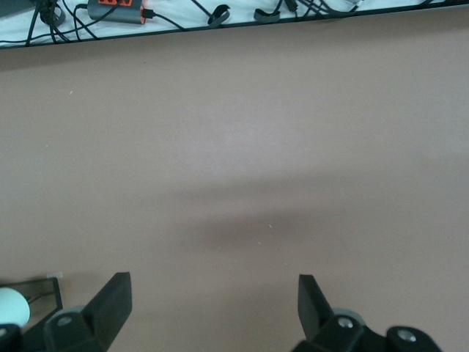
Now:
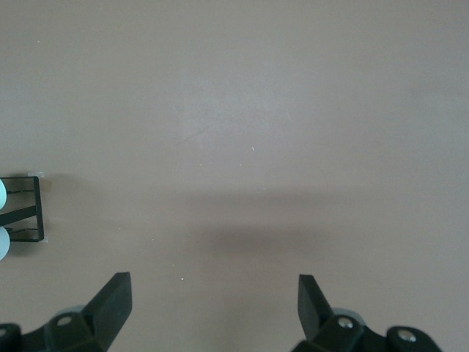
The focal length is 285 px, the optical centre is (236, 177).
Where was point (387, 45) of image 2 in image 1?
[388, 110]
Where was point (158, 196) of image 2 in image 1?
[181, 283]
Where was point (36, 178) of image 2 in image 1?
[55, 279]
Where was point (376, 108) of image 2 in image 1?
[386, 172]
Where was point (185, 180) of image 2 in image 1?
[207, 263]
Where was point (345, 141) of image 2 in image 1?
[360, 207]
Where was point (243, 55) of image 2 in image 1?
[250, 136]
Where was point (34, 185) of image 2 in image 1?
[53, 286]
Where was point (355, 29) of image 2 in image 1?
[355, 99]
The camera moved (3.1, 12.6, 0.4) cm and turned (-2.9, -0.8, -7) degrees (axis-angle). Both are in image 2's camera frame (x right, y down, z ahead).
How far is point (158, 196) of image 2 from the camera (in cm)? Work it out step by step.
Match in image 1: (181, 283)
Lens distortion: small
Corrected for the turn = (181, 283) rotated by (2.9, 0.8, 7) degrees = (175, 260)
Disparity in y = 260 - 196 = 64 px
Pixels from centre = 260 - 177 = 83 px
Depth = (focal length * move down - pixels from centre * move ahead) / disparity = (285 * 12.6 - 83 * 0.4) / 64 = (3591 - 33.2) / 64 = 3557.8 / 64 = 55.6 cm
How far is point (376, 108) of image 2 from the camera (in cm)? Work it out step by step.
Match in image 1: (386, 172)
Lens distortion: small
Corrected for the turn = (386, 172) rotated by (2.9, 0.8, 7) degrees = (392, 176)
Disparity in y = 176 - 108 = 68 px
Pixels from centre = 176 - 177 = -1 px
Depth = (focal length * move down - pixels from centre * move ahead) / disparity = (285 * 12.6 - (-1) * 0.4) / 68 = (3591 - (-0.4)) / 68 = 3591.4 / 68 = 52.8 cm
